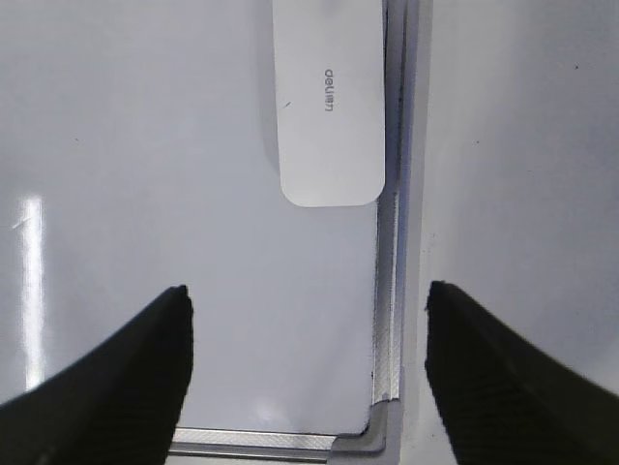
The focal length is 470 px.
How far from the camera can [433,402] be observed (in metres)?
0.325

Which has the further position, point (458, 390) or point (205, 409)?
point (205, 409)

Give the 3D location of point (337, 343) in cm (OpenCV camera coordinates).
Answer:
(1.7, 8.5, 31.6)

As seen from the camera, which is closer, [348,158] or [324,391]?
[348,158]

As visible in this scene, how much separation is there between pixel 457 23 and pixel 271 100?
4.96 inches

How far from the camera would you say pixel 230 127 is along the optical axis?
305 millimetres

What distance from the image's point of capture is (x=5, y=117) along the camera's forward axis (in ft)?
1.020

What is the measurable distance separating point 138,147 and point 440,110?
0.196 meters

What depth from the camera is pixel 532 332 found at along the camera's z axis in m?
0.316

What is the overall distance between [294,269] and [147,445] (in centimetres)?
22.3

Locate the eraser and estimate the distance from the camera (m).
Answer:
[329,108], 0.265 m

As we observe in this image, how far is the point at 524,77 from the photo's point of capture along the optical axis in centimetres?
30.0

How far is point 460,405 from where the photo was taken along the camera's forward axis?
0.099 m

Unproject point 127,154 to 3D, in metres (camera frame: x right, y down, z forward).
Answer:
(-0.120, -0.039, 0.310)

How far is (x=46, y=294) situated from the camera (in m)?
0.319

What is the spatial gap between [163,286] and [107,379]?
24.9 centimetres

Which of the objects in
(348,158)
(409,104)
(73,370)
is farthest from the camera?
(409,104)

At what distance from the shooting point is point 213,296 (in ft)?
1.038
